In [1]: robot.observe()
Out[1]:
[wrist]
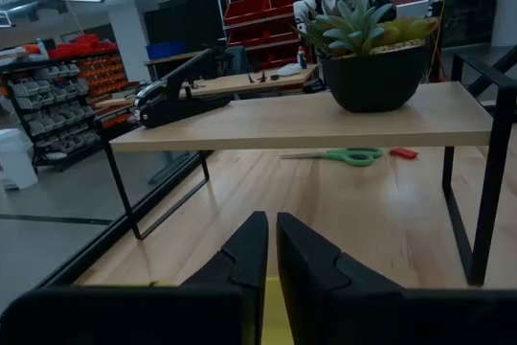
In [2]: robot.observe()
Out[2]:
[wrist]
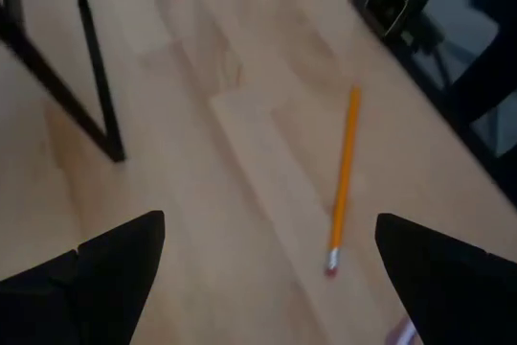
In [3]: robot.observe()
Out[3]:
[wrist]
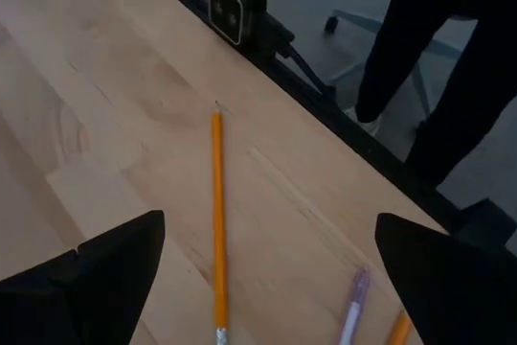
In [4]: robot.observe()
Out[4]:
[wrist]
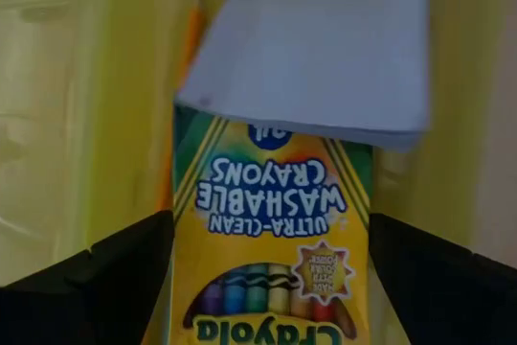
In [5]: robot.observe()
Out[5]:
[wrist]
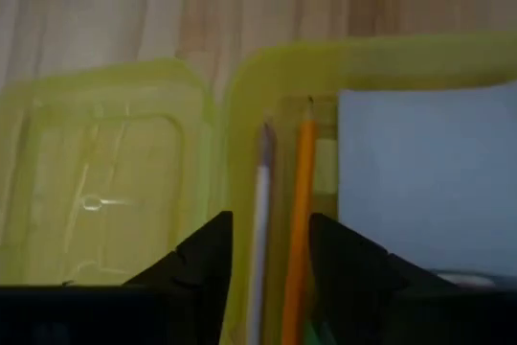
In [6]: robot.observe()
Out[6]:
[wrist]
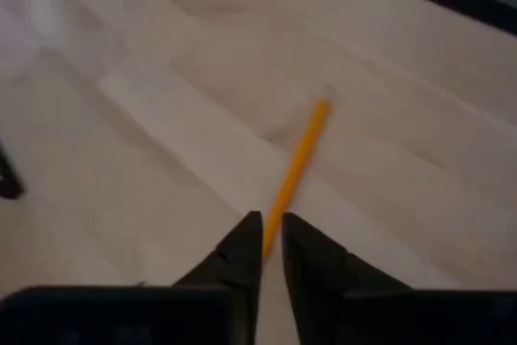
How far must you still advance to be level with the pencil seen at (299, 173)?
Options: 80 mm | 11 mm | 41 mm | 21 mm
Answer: 80 mm
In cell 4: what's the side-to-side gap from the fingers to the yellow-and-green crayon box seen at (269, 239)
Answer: left 3 mm
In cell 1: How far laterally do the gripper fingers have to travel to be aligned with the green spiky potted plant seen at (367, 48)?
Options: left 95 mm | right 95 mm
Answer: right 95 mm
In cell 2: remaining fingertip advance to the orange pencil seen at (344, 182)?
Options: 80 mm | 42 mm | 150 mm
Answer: 150 mm
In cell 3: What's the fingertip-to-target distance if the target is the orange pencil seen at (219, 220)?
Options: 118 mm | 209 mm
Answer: 118 mm
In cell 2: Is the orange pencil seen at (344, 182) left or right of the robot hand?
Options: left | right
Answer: right
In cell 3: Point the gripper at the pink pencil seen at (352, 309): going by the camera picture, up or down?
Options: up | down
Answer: down
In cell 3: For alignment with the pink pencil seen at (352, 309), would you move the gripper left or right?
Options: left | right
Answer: right
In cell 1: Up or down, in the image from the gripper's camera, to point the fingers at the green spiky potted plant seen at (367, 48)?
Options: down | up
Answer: up
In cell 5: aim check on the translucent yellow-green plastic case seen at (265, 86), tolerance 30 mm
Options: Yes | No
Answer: No
